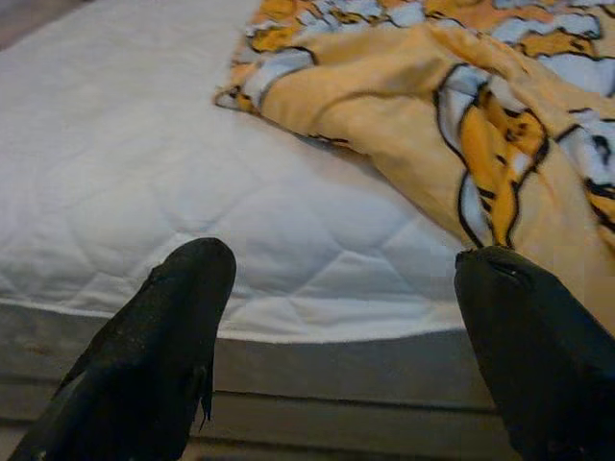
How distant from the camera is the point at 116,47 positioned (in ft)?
2.898

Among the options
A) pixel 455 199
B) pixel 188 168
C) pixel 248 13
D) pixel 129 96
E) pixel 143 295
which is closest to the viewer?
pixel 143 295

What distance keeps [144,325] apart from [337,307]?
35.0 cm

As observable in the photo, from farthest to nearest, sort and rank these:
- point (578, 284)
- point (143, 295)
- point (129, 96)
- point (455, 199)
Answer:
point (129, 96) → point (455, 199) → point (578, 284) → point (143, 295)

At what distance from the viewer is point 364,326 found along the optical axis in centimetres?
39.1

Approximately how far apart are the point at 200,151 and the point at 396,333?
0.325m

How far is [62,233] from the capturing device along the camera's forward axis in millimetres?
470

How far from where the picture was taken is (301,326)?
0.408m

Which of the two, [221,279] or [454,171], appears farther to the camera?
[454,171]

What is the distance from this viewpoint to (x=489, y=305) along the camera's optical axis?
8.4cm

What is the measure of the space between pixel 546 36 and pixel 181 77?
56.8 cm

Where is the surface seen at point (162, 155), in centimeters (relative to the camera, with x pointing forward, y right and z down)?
(51.1, -19.0, -10.4)

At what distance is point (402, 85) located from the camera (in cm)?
39.3

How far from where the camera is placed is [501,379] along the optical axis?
78 mm

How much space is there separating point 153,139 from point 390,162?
34.5cm

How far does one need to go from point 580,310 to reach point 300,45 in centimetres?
51.9

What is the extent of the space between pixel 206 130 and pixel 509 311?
51.3 cm

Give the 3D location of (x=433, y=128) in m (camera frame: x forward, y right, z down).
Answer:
(0.376, 0.122, -0.103)

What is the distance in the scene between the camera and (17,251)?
478 mm

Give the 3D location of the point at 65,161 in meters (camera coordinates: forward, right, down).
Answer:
(0.549, -0.341, -0.103)

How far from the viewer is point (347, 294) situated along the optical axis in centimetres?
40.0

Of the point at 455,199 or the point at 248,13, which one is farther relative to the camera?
the point at 248,13

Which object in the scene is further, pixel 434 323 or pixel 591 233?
pixel 434 323
